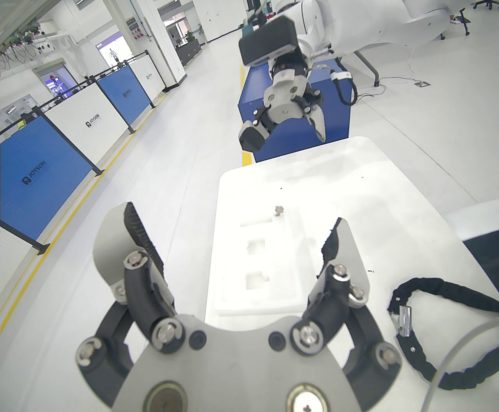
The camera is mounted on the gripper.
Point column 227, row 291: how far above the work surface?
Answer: 3.1 cm
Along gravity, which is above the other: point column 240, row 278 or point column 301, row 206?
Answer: point column 240, row 278
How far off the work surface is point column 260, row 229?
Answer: 2.9 cm
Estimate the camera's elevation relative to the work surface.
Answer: 44.7 cm
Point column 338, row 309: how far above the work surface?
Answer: 36.2 cm
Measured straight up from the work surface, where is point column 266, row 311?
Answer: 3.4 cm
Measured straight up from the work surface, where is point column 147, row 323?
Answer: 38.6 cm
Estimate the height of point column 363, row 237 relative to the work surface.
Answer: 0.0 cm
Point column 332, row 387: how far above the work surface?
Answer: 37.2 cm
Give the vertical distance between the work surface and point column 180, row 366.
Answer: 38.5 cm
